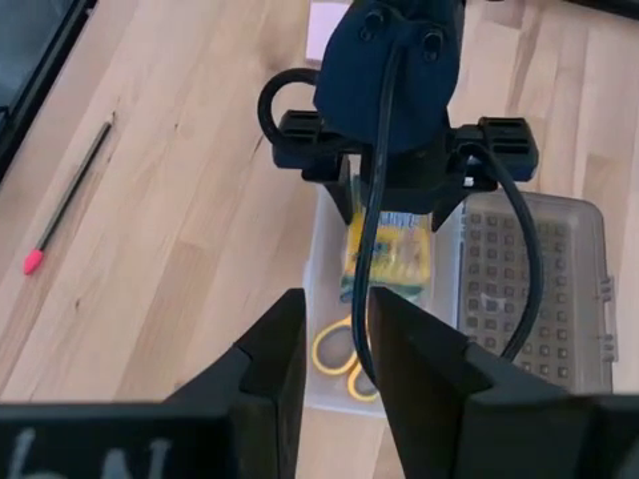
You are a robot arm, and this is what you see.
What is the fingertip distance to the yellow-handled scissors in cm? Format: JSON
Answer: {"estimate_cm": 29.9}
